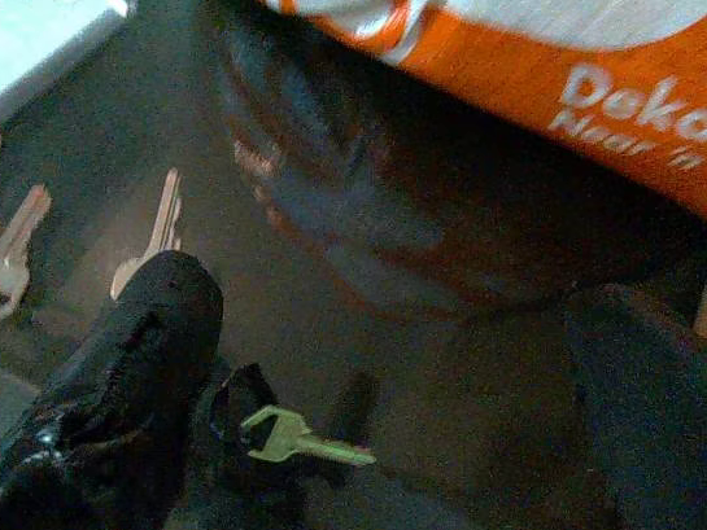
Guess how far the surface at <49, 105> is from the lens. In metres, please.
Depth: 0.184 metres.

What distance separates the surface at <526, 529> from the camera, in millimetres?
I'd estimate 178 millimetres.

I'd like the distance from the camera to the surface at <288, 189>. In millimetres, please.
196 millimetres or so.

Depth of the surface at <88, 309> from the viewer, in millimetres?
Depth: 169 millimetres.

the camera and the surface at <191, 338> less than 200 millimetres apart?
Yes

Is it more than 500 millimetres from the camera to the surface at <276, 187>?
No

